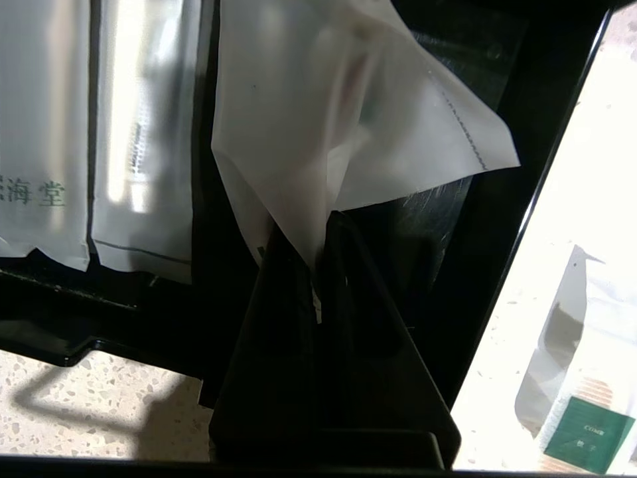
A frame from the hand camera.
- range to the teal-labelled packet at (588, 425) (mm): 194
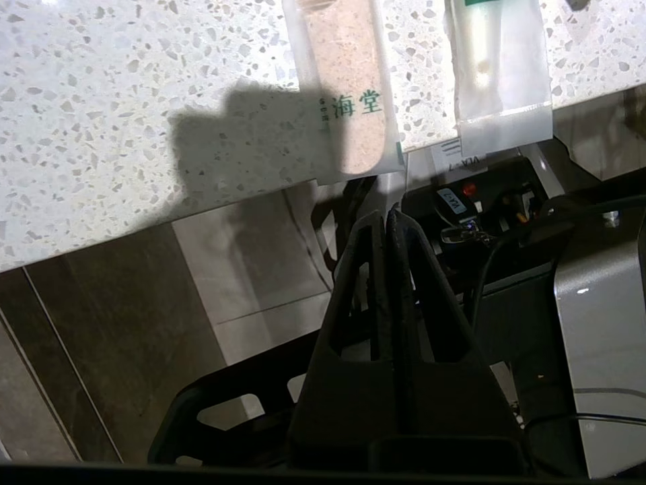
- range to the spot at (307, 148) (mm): 187
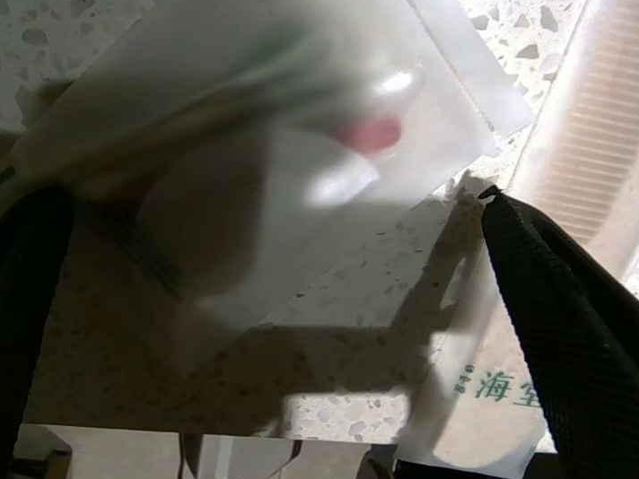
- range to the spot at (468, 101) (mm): 125
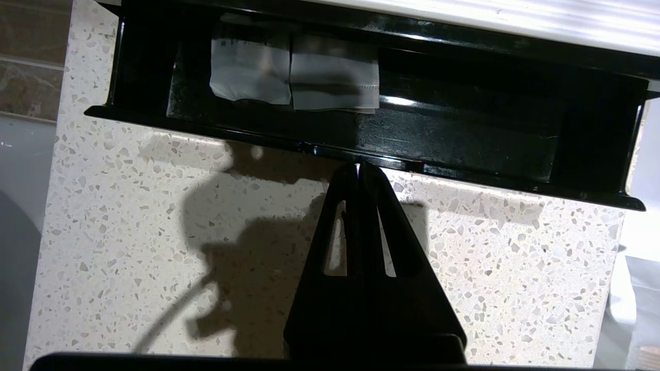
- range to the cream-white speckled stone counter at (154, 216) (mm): 187
